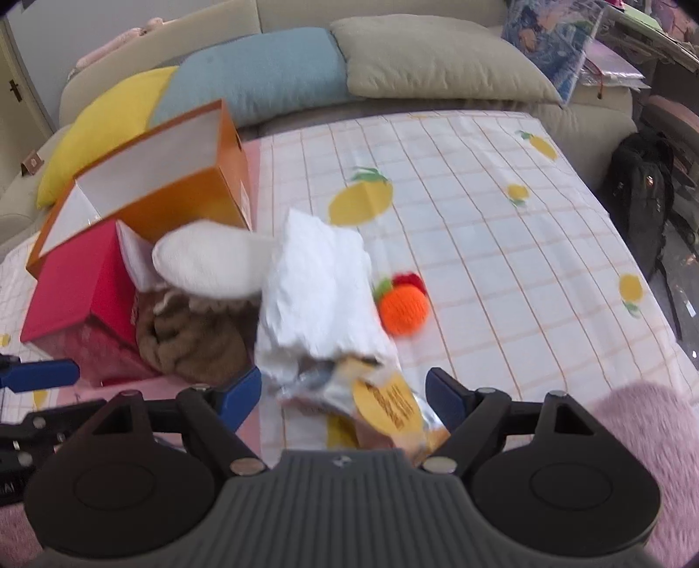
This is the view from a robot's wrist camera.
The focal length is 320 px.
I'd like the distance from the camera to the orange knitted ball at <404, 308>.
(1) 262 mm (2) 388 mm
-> (1)
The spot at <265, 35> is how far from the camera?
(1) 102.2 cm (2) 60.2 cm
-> (2)
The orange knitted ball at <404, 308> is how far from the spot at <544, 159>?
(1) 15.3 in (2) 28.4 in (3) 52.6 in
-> (1)
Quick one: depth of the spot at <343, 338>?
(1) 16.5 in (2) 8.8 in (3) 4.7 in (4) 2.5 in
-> (2)
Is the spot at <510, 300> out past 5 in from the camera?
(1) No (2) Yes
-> (2)
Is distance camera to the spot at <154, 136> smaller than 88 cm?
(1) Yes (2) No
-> (1)
